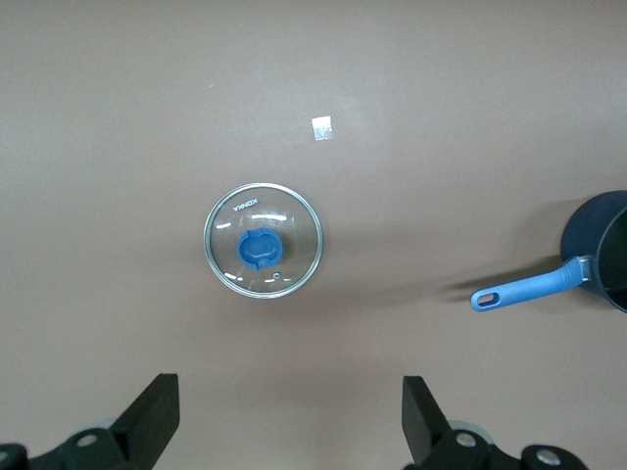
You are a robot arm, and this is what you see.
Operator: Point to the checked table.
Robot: Not in view
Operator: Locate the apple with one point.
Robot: Not visible
Operator: Find the lid. Give the pixel, then the depth in mm.
Robot: x=262, y=241, 507 mm
Operator: How distant is the small pale scrap @ x=323, y=128 from the spot at x=589, y=70, in mm? Leave out the unit.
Robot: 371
